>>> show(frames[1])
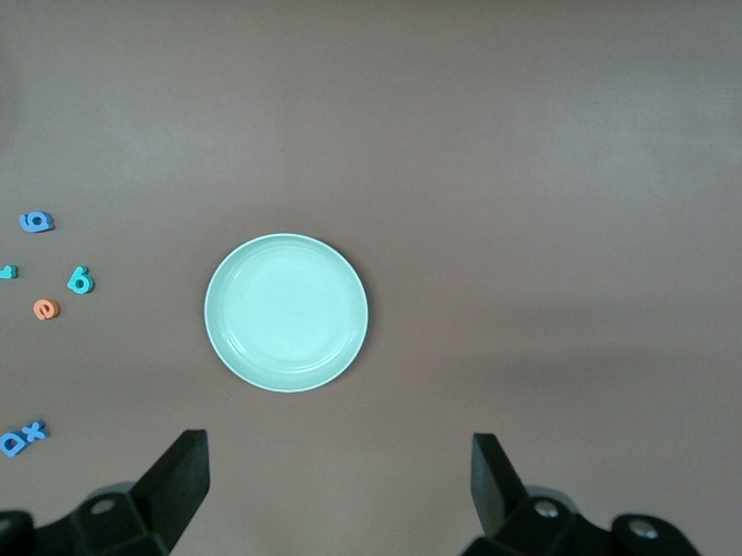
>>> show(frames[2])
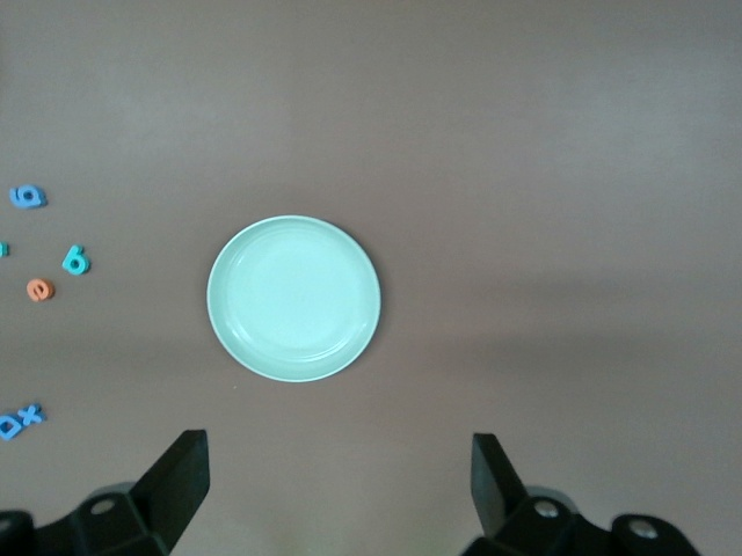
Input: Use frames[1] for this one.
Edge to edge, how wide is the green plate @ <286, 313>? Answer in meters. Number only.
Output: 0.199
